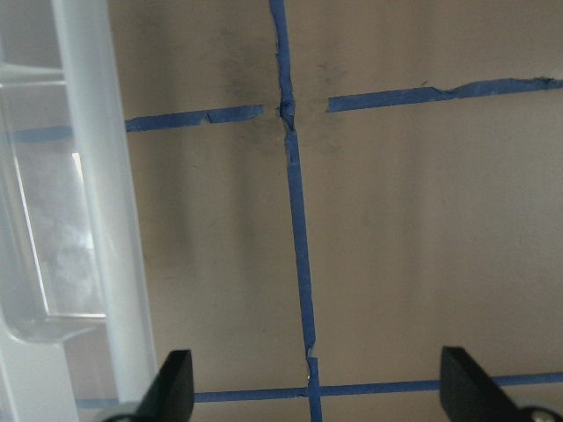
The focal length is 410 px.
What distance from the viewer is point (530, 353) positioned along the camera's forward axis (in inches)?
13.27

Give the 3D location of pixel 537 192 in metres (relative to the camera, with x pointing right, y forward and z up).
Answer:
(0.186, 0.301, 0.011)

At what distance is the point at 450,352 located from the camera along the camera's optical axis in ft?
0.453

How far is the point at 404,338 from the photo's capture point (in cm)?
33.9

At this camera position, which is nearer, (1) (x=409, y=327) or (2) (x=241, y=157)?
(2) (x=241, y=157)

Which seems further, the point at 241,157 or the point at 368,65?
the point at 241,157

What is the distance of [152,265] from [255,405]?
6.16 inches

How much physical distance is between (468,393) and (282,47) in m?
0.239

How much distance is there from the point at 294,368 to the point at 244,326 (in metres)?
0.058

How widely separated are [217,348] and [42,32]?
27.8 cm

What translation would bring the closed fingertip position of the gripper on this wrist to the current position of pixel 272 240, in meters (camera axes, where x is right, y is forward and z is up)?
(-0.022, 0.161, 0.035)

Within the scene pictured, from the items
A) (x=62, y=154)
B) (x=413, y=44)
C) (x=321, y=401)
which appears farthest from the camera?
(x=321, y=401)

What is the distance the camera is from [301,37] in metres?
0.280

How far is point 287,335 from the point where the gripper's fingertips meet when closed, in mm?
189

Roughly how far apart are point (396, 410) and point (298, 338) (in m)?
0.111

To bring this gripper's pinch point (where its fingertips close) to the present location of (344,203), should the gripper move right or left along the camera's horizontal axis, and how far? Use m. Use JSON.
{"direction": "right", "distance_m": 0.033}

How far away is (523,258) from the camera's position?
0.315m

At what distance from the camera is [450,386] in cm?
13.6

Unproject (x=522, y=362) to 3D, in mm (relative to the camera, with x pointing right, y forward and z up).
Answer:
(198, 340, -130)

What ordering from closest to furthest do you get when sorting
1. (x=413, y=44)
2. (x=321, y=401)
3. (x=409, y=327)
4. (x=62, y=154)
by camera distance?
(x=413, y=44) → (x=62, y=154) → (x=409, y=327) → (x=321, y=401)

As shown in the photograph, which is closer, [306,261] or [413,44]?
[413,44]

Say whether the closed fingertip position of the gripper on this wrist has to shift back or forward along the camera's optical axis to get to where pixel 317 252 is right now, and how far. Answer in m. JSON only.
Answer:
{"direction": "forward", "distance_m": 0.162}

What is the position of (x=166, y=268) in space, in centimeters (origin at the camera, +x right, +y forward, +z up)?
(-9.8, 33.2, -4.9)

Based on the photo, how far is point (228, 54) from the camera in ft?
0.935

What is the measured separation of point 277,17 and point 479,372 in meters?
0.246

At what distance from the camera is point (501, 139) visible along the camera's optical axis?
29.2 cm

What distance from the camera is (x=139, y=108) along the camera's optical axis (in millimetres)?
298
